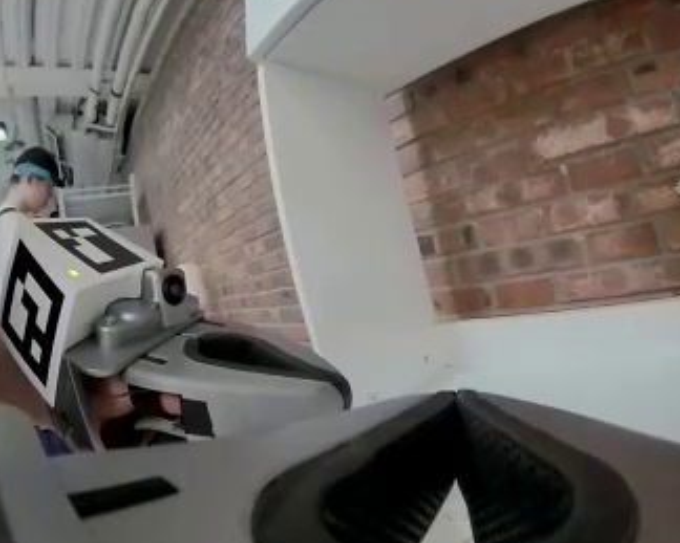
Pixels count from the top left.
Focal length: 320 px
In the comparison between the spot at (192, 175) and the spot at (315, 269), the closer to the camera is the spot at (315, 269).
From the viewpoint of this photo, the spot at (282, 311) is 1.126 m away.
Of the spot at (288, 11) and the spot at (496, 187), the more distant from the viewpoint is the spot at (496, 187).
The camera sees the spot at (639, 49) at a depth of 0.247 m.
The range from the camera to the spot at (236, 298) is 1.412 m.
